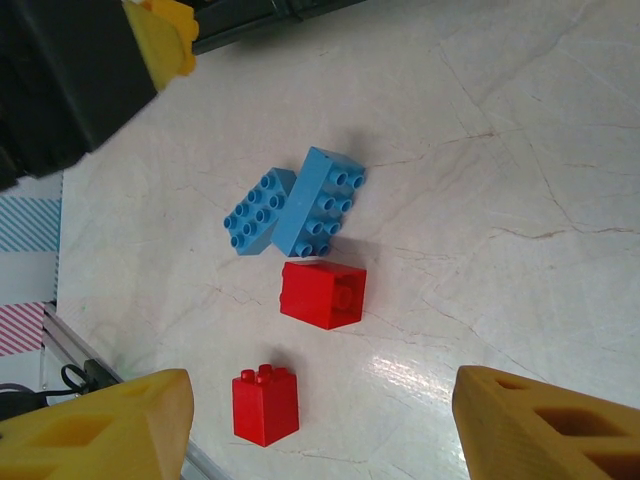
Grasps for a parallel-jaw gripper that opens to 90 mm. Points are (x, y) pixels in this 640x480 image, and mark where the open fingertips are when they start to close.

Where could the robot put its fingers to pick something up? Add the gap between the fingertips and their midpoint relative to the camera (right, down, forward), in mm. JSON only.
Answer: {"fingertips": [[327, 145], [349, 240]], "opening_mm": 61, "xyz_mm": [14, -30, 238]}

